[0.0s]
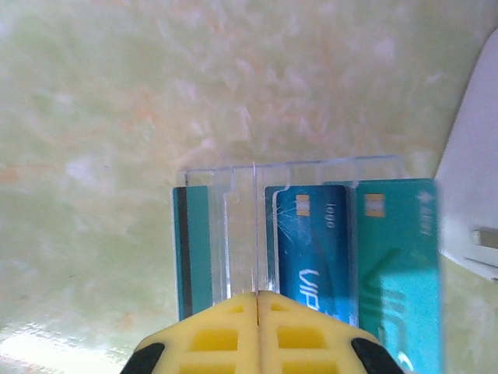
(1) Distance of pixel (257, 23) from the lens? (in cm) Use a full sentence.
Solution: The camera sees pixel (257, 23) at a depth of 22.4 cm.
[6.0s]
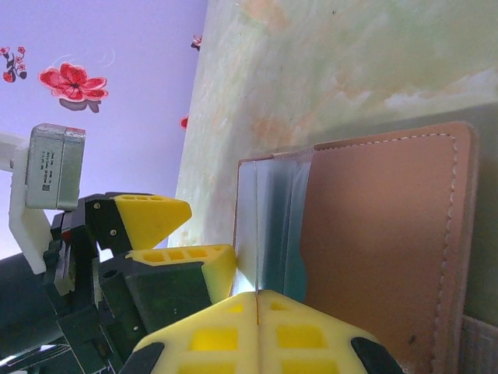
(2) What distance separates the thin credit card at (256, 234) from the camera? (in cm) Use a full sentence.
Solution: The thin credit card at (256, 234) has a depth from the camera of 14.8 cm.
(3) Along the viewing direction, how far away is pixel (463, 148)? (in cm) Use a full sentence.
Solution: Relative to the camera, pixel (463, 148) sits at a depth of 6.4 cm.
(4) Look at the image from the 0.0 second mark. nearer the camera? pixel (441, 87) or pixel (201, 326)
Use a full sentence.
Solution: Pixel (441, 87) and pixel (201, 326) differ in depth, and the closer of them is pixel (201, 326).
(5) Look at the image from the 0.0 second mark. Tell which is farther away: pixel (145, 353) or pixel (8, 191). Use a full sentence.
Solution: Of the two, pixel (145, 353) and pixel (8, 191), the farther is pixel (8, 191).
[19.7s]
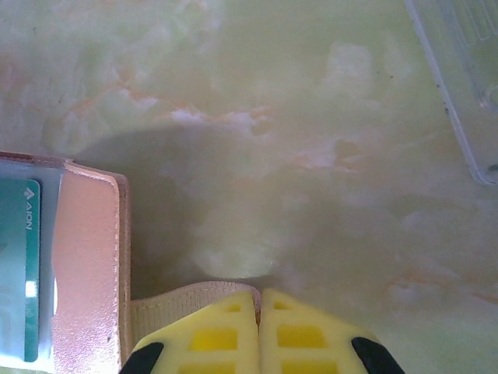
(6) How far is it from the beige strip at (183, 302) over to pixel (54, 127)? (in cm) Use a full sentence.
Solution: From the beige strip at (183, 302) to pixel (54, 127) it is 10.8 cm.
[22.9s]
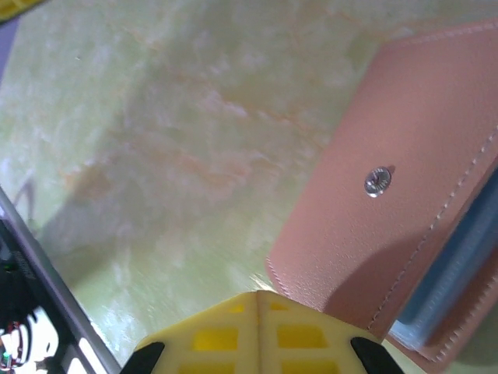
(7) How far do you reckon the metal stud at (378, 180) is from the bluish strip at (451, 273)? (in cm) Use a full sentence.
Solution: The distance from the metal stud at (378, 180) to the bluish strip at (451, 273) is 4.2 cm.
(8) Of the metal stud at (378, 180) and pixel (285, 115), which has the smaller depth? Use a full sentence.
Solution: Of pixel (285, 115) and the metal stud at (378, 180), the one nearer the lens is the metal stud at (378, 180).
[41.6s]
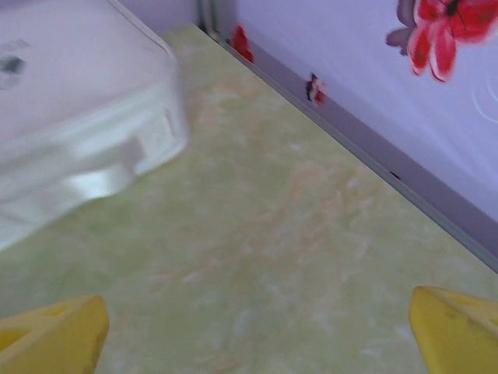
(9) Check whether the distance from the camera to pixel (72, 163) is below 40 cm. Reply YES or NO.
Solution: YES
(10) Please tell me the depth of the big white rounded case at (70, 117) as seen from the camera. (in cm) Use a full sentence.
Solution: Seen from the camera, the big white rounded case at (70, 117) lies at a depth of 21.9 cm.
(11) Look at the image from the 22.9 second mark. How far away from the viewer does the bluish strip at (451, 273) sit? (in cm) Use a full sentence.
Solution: The range from the camera to the bluish strip at (451, 273) is 10.6 cm.
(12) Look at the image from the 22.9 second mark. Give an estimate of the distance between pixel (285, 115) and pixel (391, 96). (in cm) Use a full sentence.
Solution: distance from pixel (285, 115) to pixel (391, 96) is roughly 5.9 cm
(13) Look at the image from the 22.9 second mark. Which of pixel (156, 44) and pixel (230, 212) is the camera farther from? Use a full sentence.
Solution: Comparing pixel (156, 44) with pixel (230, 212), the object at greater depth is pixel (156, 44).
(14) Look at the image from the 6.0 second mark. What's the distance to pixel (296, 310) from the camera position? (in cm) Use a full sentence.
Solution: Pixel (296, 310) sits 7.6 cm from the camera.
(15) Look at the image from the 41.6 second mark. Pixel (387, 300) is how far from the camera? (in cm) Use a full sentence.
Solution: Pixel (387, 300) has a depth from the camera of 23.9 cm.
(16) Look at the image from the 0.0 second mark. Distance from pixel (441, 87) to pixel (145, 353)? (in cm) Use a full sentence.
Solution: Pixel (145, 353) and pixel (441, 87) sit about 29.7 cm from each other.
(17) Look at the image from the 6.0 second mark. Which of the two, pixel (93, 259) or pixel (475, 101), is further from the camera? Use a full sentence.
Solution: For pixel (93, 259) versus pixel (475, 101), the deeper object is pixel (93, 259).
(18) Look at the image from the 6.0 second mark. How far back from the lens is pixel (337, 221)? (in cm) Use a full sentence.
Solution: Looking through the camera, pixel (337, 221) is about 9.7 cm away.
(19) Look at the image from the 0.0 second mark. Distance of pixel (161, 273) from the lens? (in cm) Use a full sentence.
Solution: Pixel (161, 273) appears at a camera distance of 21.3 cm.
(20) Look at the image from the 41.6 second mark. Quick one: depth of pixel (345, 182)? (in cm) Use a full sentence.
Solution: The distance from the camera to pixel (345, 182) is 30.9 cm.
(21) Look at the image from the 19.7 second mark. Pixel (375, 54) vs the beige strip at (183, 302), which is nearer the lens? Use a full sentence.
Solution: Of pixel (375, 54) and the beige strip at (183, 302), the lower depth value goes to pixel (375, 54).
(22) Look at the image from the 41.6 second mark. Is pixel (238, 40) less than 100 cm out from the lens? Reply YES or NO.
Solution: YES
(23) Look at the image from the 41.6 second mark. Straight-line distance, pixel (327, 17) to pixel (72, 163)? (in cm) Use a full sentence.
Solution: Measured point to point, pixel (327, 17) and pixel (72, 163) are 31.0 cm apart.
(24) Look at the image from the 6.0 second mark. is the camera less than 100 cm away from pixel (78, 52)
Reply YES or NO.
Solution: YES
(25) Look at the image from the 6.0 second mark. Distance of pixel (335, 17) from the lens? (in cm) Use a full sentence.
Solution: The distance from the camera to pixel (335, 17) comes out to 13.8 cm.
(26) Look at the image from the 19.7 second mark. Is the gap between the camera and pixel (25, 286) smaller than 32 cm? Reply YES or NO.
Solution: YES
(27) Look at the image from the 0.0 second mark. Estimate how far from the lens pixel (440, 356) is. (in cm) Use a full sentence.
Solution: Along the camera's viewing axis, pixel (440, 356) is 12.8 cm out.
